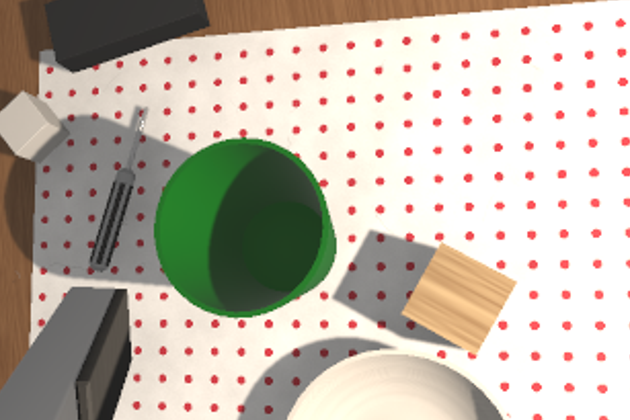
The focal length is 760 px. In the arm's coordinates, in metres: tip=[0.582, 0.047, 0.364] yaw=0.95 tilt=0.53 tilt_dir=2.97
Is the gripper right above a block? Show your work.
Block: at (458, 298)
Spot straight below the gripper: (438, 320)
Gap right in the image ≈ 0.011 m
Gap up in the image ≈ 0.013 m
Image right, in the arm's axes = (cos(yaw), sin(yaw)) = (cos(0.95), sin(0.95)) = (0.582, 0.813)
Image up, in the arm's axes = (-sin(yaw), cos(yaw)) = (-0.813, 0.582)
Move = gap right * image right + gap up * image up = 0.011 * (0.582, 0.813) + 0.013 * (-0.813, 0.582) = (-0.004, 0.017) m
New position = tip + move = (0.582, 0.047) + (-0.004, 0.017) = (0.578, 0.064) m
Length of the move = sqrt((-0.004)^2 + 0.017^2) = 0.017 m
Lined up (within 0.02 m)? 0.017 < 0.02, so yes
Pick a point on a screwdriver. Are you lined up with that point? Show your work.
Screwdriver: at (115, 207)
Spot straight below the gripper: (438, 320)
Gap right in the image ≈ -0.208 m
Gap up in the image ≈ 0.071 m
Image right, in the arm's axes = (cos(yaw), sin(yaw)) = (cos(0.95), sin(0.95)) = (0.582, 0.813)
Image up, in the arm's axes = (-sin(yaw), cos(yaw)) = (-0.813, 0.582)
Move = gap right * image right + gap up * image up = -0.208 * (0.582, 0.813) + 0.071 * (-0.813, 0.582) = (-0.179, -0.128) m
New position = tip + move = (0.582, 0.047) + (-0.179, -0.128) = (0.403, -0.081) m
Length of the move = sqrt((-0.179)^2 + (-0.128)^2) = 0.220 m
Lined up (within 0.02 m)? 0.220 >= 0.02, so no
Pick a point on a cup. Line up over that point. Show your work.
Cup: at (243, 228)
Spot straight below the gripper: (438, 320)
Gap right in the image ≈ -0.122 m
Gap up in the image ≈ 0.057 m
Image right, in the arm's axes = (cos(yaw), sin(yaw)) = (cos(0.95), sin(0.95)) = (0.582, 0.813)
Image up, in the arm's axes = (-sin(yaw), cos(yaw)) = (-0.813, 0.582)
Move = gap right * image right + gap up * image up = -0.122 * (0.582, 0.813) + 0.057 * (-0.813, 0.582) = (-0.117, -0.066) m
New position = tip + move = (0.582, 0.047) + (-0.117, -0.066) = (0.465, -0.019) m
Length of the move = sqrt((-0.117)^2 + (-0.066)^2) = 0.134 m
Lined up before the move (within 0.02 m)? 0.134 >= 0.02, so no
